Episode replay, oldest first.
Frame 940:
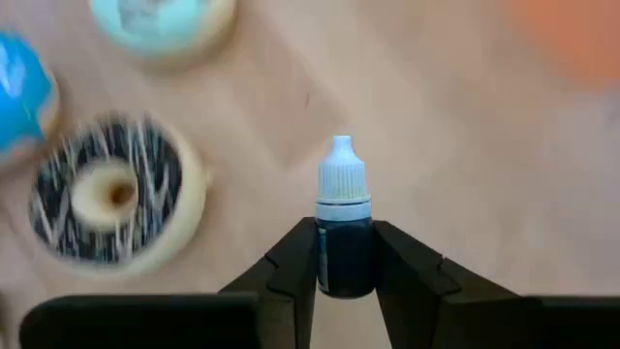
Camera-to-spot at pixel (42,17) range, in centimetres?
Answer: 20.4 cm
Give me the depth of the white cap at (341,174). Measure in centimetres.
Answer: 9.1 cm
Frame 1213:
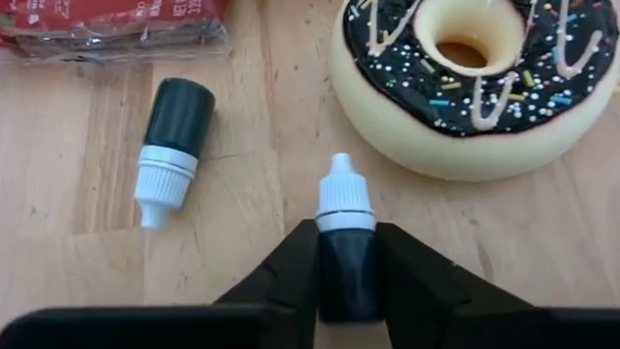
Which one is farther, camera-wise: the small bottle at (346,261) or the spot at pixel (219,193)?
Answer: The spot at pixel (219,193)
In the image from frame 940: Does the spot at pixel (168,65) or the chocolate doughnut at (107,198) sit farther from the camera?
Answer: The spot at pixel (168,65)
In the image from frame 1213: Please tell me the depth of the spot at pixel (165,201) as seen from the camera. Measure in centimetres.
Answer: 10.4 cm
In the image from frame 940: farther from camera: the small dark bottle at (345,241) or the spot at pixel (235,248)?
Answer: The spot at pixel (235,248)
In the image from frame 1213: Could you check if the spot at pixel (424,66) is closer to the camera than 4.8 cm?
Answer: No
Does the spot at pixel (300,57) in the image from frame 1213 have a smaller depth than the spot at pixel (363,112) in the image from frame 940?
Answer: Yes
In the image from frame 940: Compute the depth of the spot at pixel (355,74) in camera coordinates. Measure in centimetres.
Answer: 19.4 cm
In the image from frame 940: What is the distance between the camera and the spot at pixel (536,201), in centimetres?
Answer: 17.8 cm
